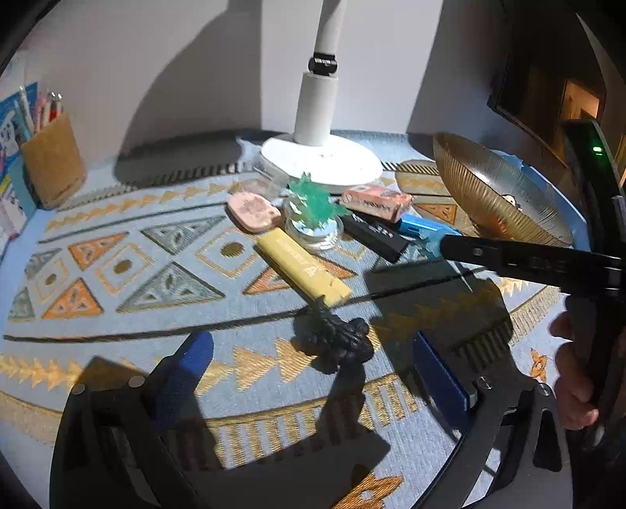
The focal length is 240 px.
distance camera to the spot at [169, 352] - 0.122 m
shallower of the spot at [424, 318] and the spot at [337, 322] - The spot at [337, 322]
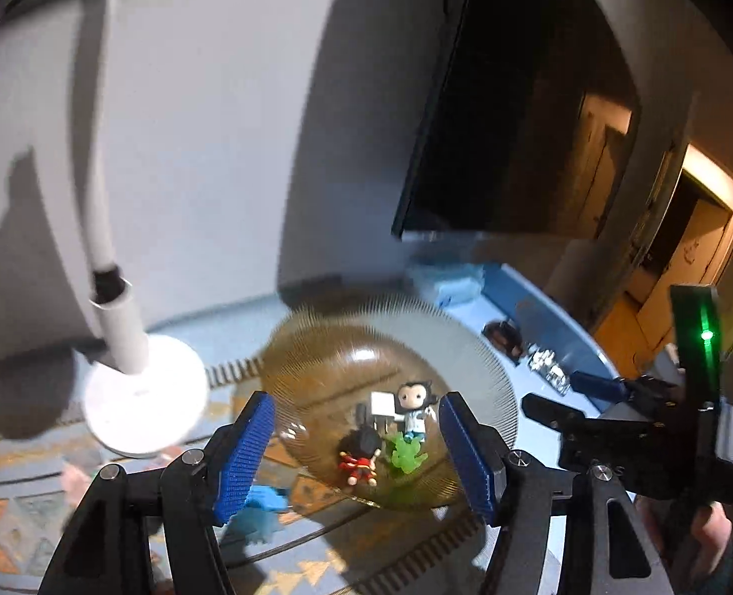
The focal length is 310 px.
distance camera to the spot at [190, 247] - 0.306 m
shallower of the spot at [310, 231] and the spot at [613, 324] - The spot at [310, 231]
